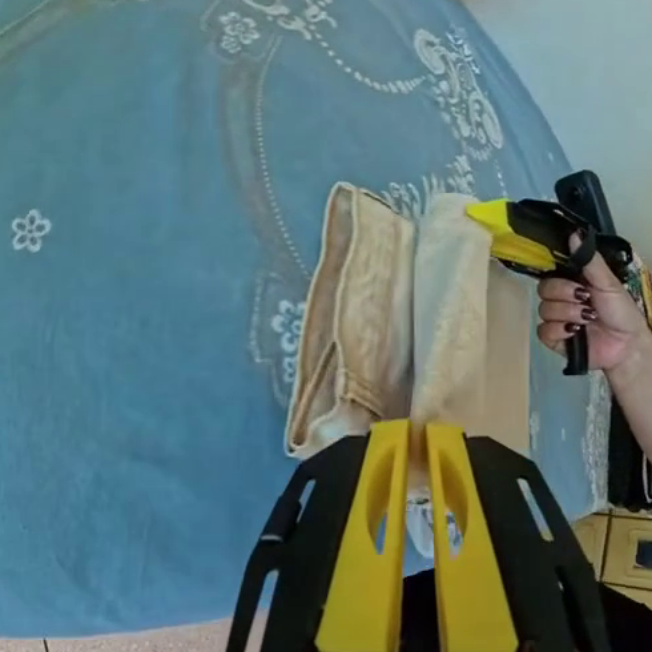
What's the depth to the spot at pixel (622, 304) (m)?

approx. 0.277 meters

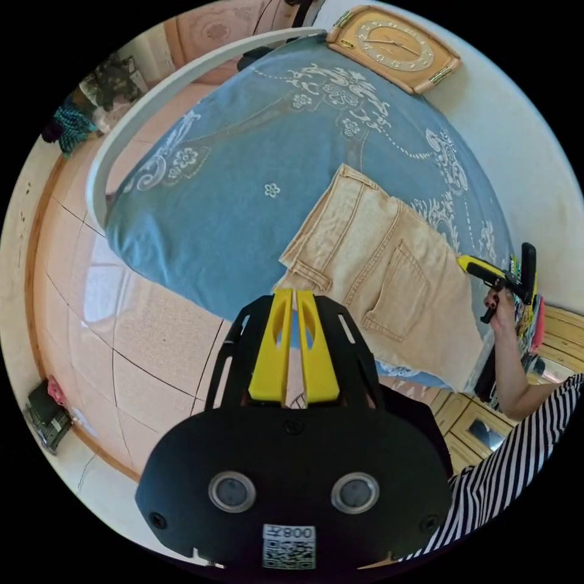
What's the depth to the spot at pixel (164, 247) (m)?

approx. 0.202 meters

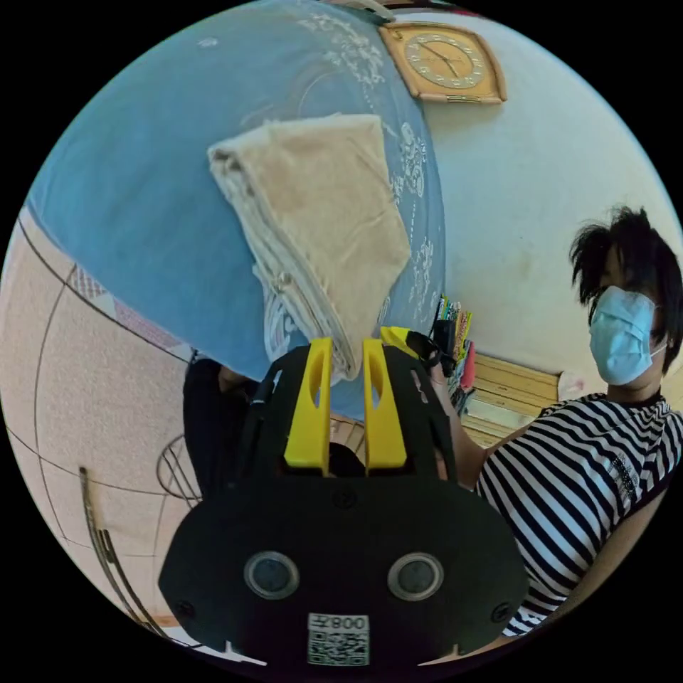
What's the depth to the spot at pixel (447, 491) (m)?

approx. 0.046 meters

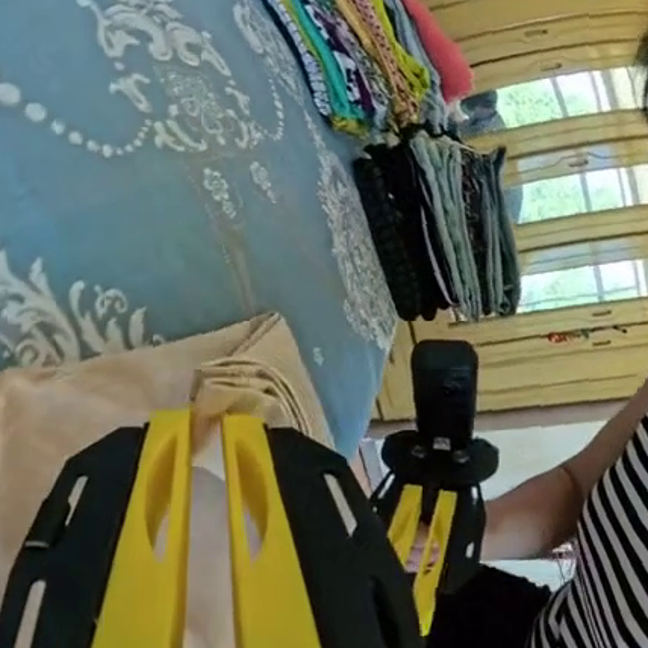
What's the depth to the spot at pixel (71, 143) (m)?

approx. 0.260 meters

